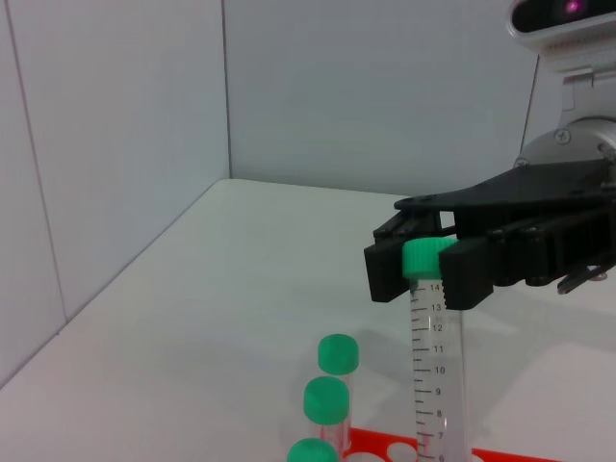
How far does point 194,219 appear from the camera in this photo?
68.7 cm

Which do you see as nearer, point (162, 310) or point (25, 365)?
point (25, 365)

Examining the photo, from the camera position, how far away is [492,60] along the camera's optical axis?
692 mm

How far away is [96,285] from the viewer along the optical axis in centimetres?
53.9

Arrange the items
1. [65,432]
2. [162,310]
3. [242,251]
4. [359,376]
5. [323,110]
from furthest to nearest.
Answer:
1. [323,110]
2. [242,251]
3. [162,310]
4. [359,376]
5. [65,432]

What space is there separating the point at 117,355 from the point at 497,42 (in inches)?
21.01

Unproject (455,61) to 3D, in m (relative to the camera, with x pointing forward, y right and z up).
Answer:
(0.701, 0.183, 0.205)

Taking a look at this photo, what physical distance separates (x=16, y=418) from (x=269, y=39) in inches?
20.44

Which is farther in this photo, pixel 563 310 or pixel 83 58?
pixel 563 310

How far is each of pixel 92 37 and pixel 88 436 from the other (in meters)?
0.306

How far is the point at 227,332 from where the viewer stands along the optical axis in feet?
1.625

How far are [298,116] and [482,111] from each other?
0.230 meters

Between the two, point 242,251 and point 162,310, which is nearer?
point 162,310

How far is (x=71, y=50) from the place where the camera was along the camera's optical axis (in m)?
0.452

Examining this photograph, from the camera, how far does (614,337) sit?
20.05 inches

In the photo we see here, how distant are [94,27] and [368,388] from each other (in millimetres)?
358

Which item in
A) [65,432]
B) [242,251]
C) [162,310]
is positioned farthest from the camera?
[242,251]

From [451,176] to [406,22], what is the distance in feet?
0.662

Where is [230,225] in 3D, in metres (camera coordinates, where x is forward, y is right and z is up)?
(0.677, -0.082, 0.009)

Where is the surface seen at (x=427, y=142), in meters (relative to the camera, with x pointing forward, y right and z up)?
(0.752, 0.161, 0.116)

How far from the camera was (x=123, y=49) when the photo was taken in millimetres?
524

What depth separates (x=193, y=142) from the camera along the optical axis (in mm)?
700

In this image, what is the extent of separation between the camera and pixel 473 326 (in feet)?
1.691
